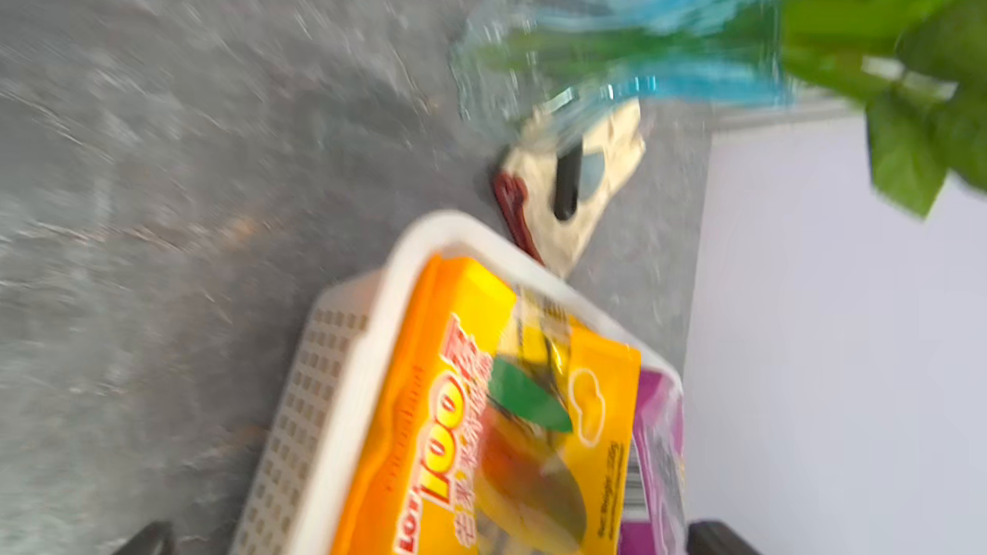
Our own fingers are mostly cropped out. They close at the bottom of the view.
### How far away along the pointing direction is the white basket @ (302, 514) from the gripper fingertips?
5.8 centimetres in the pointing direction.

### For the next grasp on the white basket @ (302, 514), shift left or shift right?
Pretty sure it's left.

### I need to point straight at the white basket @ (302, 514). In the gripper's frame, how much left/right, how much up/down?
Shift 4.1 centimetres left and 6.5 centimetres down.

